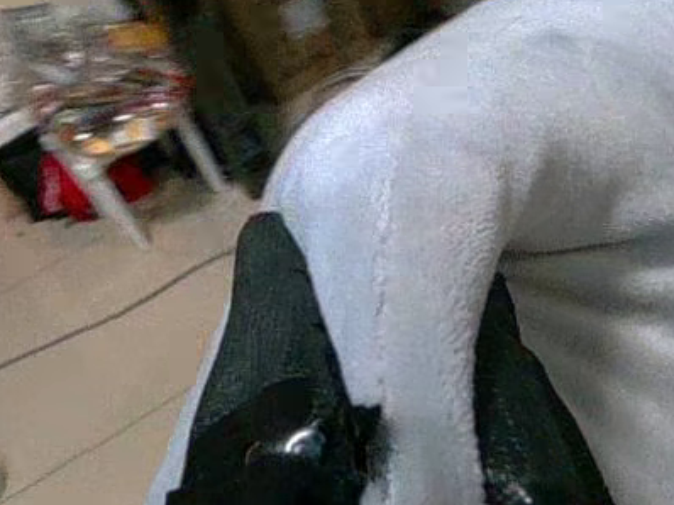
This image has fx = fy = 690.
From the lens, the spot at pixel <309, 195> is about 7.3 cm away.
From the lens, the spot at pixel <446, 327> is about 6.3 cm away.
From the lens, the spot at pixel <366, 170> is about 6.7 cm away.
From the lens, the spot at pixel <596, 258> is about 10.1 cm away.
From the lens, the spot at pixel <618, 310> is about 10.5 cm away.
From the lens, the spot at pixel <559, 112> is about 8.3 cm away.
